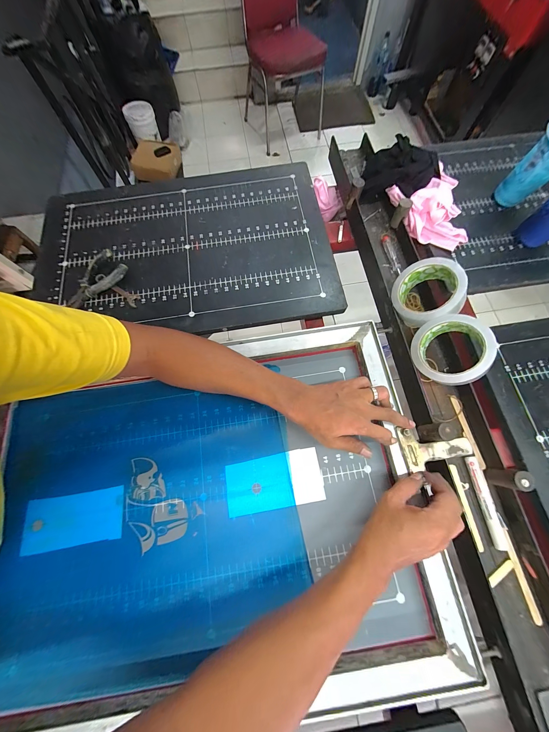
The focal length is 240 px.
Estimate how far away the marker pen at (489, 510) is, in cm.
34.2
